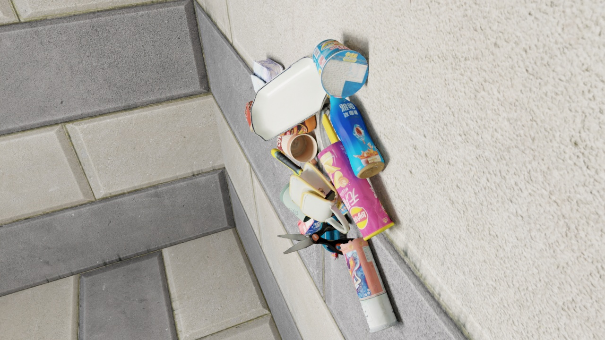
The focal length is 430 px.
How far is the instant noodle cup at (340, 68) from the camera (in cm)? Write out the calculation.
Edges: (337, 40), (337, 97)
Real size across the view ≈ 11.5 cm
Apparent size = 97 - 40 = 57 px
Distance = focal length * real size / apparent size = 430 * 11.5 / 57 = 86.8 cm
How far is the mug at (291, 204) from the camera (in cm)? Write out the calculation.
Edges: (284, 187), (305, 222)
Real size across the view ≈ 11.7 cm
Apparent size = sqrt((305 - 284)^2 + (222 - 187)^2) = 41 px
Distance = focal length * real size / apparent size = 430 * 11.7 / 41 = 122.7 cm
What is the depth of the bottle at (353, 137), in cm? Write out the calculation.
Edges: (332, 96), (369, 177)
Real size across the view ≈ 18.9 cm
Apparent size = sqrt((369 - 332)^2 + (177 - 96)^2) = 89 px
Distance = focal length * real size / apparent size = 430 * 18.9 / 89 = 91.3 cm
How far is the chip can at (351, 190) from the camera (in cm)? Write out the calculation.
Edges: (329, 145), (380, 233)
Real size across the view ≈ 21.7 cm
Apparent size = sqrt((380 - 329)^2 + (233 - 145)^2) = 102 px
Distance = focal length * real size / apparent size = 430 * 21.7 / 102 = 91.5 cm
